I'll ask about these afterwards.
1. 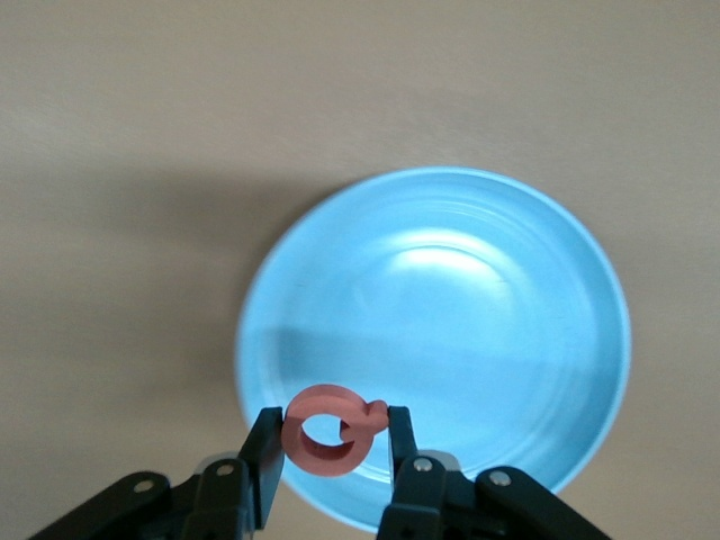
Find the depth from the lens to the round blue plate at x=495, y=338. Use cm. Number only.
23.7
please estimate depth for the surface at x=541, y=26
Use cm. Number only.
21.4
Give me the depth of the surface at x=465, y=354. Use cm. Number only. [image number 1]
23.8
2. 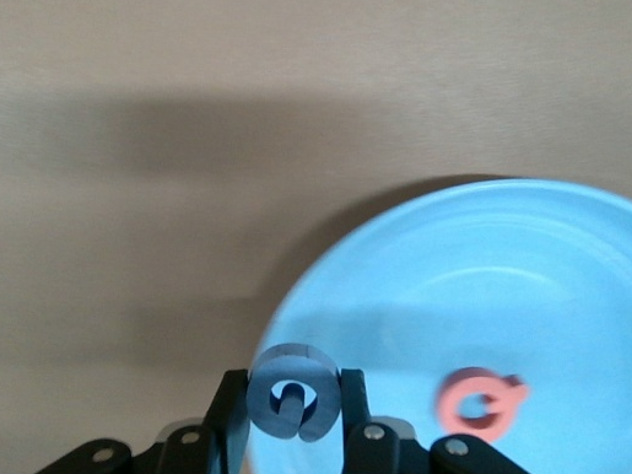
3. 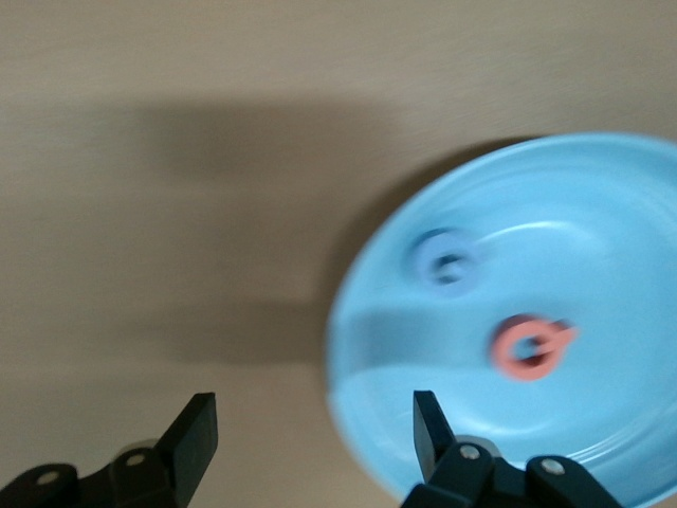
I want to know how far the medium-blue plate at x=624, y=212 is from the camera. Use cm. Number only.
17.6
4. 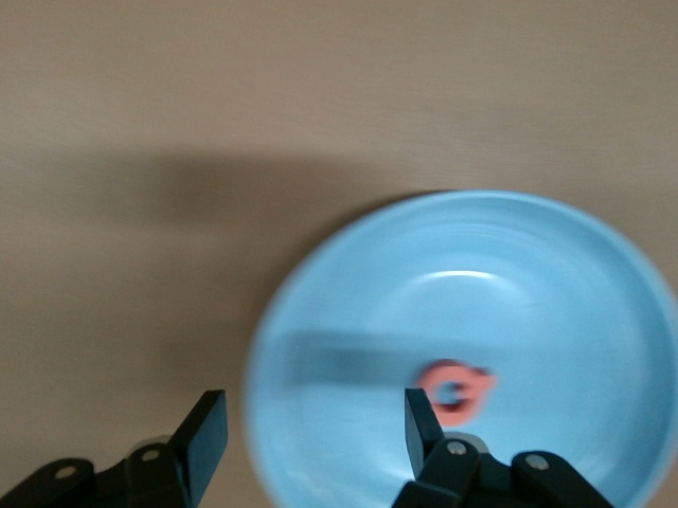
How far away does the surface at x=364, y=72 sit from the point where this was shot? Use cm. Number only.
18.0
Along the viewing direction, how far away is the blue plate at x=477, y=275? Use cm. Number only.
19.4
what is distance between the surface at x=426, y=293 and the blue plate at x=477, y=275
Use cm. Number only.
2.5
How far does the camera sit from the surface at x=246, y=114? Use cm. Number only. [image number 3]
17.4
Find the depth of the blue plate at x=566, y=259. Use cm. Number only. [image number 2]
18.7
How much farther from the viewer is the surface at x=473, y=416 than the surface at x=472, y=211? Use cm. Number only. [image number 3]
3.5
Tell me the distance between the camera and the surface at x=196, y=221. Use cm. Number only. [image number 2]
19.5
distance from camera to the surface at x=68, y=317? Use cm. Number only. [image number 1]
23.2
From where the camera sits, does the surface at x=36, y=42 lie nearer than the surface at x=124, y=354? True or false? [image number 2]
True.
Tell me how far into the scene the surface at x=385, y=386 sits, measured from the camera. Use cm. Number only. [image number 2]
20.5
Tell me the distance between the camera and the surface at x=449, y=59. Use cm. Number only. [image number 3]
16.6
